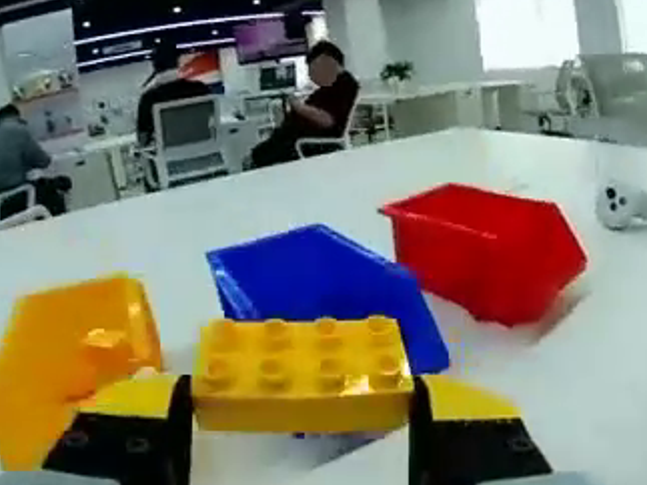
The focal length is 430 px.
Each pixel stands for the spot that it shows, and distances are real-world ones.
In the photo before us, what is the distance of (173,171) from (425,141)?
6.177ft

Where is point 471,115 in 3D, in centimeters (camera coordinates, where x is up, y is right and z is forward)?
(126.8, 155.4, 404.2)

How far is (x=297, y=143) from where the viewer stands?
2465 mm

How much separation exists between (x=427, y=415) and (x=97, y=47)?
18.779 ft

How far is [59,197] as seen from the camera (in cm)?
250.0

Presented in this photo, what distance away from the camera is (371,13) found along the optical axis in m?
5.49

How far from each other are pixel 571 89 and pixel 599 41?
92.5 centimetres

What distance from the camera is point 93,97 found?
4539 millimetres

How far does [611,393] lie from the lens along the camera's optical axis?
22.9cm

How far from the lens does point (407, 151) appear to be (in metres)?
1.06

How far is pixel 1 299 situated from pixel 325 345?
0.57m

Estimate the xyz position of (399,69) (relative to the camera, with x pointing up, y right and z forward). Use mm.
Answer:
(1851, 855, 4263)

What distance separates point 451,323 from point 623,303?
17.1 cm

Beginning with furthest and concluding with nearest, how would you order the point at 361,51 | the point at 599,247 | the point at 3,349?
the point at 361,51
the point at 599,247
the point at 3,349

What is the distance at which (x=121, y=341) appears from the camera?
0.823ft

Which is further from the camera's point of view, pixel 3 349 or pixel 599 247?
pixel 599 247

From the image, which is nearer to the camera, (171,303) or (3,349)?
(3,349)

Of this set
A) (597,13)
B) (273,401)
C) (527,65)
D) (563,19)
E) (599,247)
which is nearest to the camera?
(273,401)

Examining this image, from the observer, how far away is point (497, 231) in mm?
417

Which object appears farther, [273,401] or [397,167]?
[397,167]

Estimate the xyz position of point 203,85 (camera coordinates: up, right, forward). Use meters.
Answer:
(1.009, -0.773, 2.519)

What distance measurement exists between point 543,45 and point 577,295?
518.2cm

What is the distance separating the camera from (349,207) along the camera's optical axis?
0.69 metres
